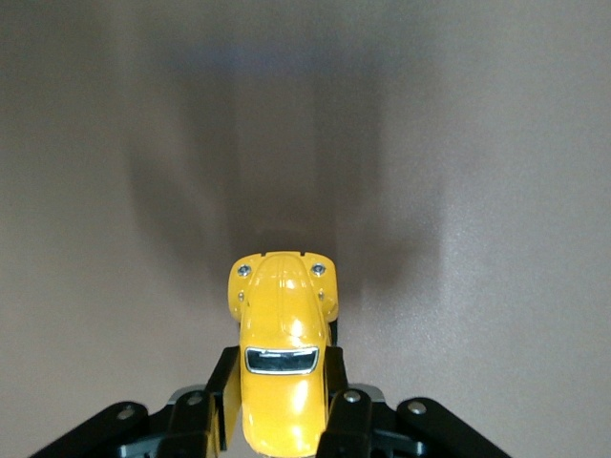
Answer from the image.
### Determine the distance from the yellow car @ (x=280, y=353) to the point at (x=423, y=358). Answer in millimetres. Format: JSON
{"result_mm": 74}

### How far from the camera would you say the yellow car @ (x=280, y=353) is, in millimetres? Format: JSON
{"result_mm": 137}

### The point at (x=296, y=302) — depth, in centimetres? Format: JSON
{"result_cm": 14.0}

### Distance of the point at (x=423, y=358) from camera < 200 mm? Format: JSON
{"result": true}

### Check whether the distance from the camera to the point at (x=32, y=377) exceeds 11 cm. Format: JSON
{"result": true}

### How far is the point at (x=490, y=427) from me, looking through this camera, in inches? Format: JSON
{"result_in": 6.8}

